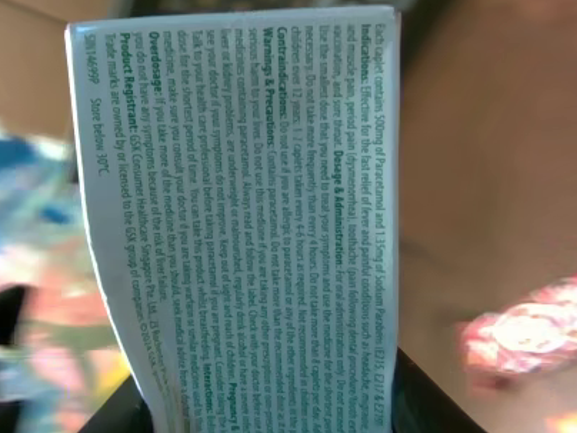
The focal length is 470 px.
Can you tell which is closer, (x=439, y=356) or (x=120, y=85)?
(x=120, y=85)

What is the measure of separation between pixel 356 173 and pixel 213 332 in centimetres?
3.5

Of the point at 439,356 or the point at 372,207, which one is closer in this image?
the point at 372,207

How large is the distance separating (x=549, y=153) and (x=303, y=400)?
0.964ft

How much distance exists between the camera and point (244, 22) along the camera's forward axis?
0.066 metres

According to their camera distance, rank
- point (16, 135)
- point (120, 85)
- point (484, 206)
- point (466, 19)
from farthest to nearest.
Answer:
point (16, 135) > point (466, 19) > point (484, 206) > point (120, 85)

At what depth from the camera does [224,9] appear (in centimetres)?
35.9

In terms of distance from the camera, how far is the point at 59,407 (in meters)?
1.159

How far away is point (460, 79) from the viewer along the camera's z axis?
1.293ft

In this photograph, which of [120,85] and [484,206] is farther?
[484,206]

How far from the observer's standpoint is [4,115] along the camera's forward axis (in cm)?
75.3

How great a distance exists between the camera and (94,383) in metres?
1.152

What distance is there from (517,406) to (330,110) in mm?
289

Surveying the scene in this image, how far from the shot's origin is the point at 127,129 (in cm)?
6.9

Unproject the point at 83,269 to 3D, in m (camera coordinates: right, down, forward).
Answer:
(-0.439, 0.113, 0.966)

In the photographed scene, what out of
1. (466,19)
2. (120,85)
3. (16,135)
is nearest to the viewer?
(120,85)

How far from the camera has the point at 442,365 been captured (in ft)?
1.134

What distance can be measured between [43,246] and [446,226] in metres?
0.828

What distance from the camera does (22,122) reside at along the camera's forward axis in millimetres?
767

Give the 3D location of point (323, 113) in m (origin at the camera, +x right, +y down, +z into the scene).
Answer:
(0.005, -0.015, 0.070)

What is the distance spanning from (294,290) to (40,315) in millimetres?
1081

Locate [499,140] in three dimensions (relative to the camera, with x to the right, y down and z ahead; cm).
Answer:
(15.3, -5.5, 34.6)

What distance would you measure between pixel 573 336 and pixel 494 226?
0.329ft
